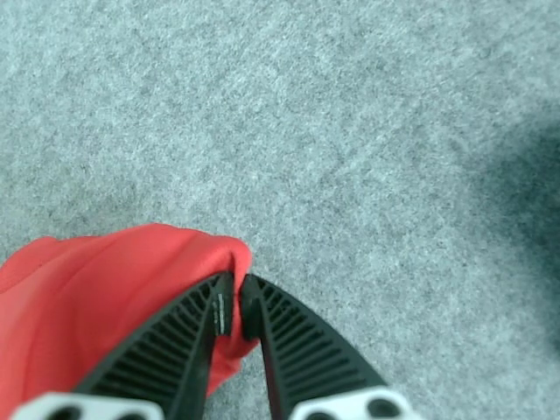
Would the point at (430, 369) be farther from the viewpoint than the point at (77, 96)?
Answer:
No.
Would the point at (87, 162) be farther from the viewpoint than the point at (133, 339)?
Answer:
Yes.
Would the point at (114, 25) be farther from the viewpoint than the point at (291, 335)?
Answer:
Yes.
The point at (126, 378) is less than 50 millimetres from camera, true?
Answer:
No.
